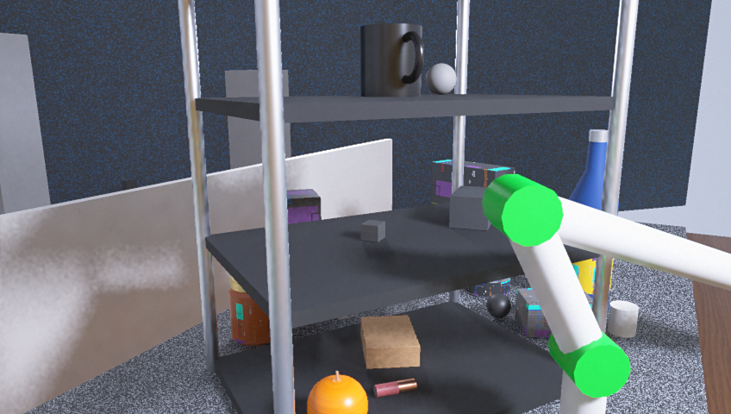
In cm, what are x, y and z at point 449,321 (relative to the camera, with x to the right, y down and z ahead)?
(13.1, 17.8, 83.8)

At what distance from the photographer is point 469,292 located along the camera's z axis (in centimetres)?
97.7

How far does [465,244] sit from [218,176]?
64.2cm

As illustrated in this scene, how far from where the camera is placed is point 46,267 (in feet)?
2.672

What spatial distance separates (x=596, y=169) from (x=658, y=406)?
367 mm

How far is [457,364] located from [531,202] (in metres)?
0.333

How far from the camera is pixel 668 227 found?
1.435 meters

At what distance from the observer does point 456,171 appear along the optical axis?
862 millimetres

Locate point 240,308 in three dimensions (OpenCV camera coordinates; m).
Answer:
(-0.179, 0.146, 0.774)

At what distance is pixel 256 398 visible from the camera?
2.077 feet

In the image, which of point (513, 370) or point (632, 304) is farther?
point (632, 304)

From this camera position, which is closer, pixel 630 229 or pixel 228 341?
pixel 630 229

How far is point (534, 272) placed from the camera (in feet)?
1.581

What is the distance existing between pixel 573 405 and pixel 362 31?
18.34 inches

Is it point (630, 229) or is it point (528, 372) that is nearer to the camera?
point (630, 229)

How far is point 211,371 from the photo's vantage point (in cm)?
72.1

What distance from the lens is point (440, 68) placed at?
29.05 inches
